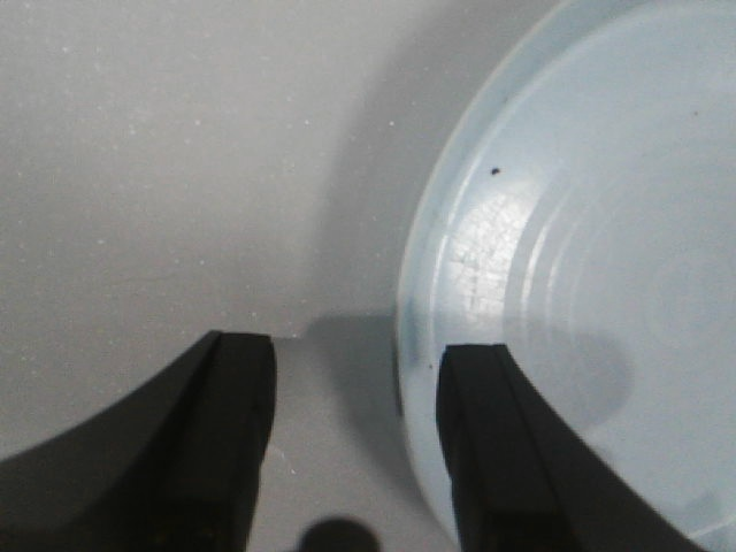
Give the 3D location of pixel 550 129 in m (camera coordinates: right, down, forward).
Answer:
(0.046, -0.031, 0.143)

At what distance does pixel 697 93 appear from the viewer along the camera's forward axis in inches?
5.92

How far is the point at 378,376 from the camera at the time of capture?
146mm

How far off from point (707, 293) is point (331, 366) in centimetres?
10.9

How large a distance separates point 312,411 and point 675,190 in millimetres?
113

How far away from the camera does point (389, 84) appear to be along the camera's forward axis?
0.133 m

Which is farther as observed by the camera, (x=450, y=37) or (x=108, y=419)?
(x=450, y=37)

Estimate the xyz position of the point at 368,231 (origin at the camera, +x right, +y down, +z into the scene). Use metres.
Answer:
(0.000, -0.005, 0.138)

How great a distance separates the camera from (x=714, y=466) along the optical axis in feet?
0.569

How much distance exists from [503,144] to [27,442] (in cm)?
13.3

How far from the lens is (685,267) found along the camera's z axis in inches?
6.26

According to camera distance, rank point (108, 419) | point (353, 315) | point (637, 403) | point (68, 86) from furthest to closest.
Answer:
point (637, 403)
point (353, 315)
point (68, 86)
point (108, 419)

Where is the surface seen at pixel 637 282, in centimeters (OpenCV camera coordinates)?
(7.4, 0.9, 15.7)

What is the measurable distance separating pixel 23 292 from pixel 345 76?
86 millimetres

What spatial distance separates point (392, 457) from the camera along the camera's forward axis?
0.150 meters

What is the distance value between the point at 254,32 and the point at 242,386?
77 millimetres

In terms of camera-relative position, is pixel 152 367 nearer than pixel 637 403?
Yes

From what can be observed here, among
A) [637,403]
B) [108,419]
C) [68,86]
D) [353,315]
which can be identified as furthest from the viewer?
[637,403]

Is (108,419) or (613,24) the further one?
(613,24)

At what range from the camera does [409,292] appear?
141 millimetres

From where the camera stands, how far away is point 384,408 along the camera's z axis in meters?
0.148

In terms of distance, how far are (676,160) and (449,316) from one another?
75 mm

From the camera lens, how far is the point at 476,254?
5.68 inches
